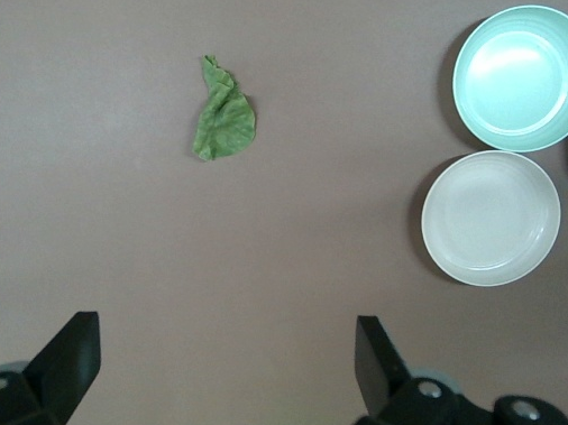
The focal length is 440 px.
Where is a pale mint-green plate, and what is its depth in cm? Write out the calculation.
Location: (525, 79)
Edge pixels: (525, 6), (525, 150)
Apparent size = 150 - 6 = 144 px
Actual size ≈ 19.6 cm
Distance = focal length * actual size / apparent size = 440 * 19.6 / 144 = 59.9 cm
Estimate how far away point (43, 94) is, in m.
0.623
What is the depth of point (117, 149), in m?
0.632
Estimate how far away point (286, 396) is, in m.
0.676
